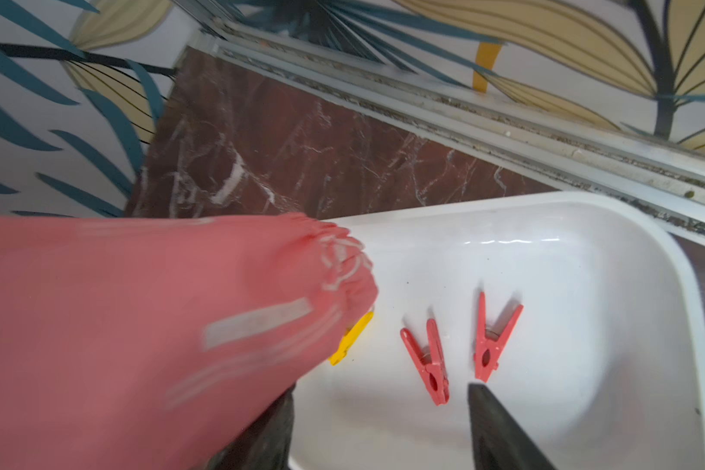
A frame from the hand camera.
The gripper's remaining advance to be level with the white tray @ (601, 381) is 2.4 inches.
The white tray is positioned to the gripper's right.
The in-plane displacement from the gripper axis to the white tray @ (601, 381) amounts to 5.4 inches right and 2.7 inches down.
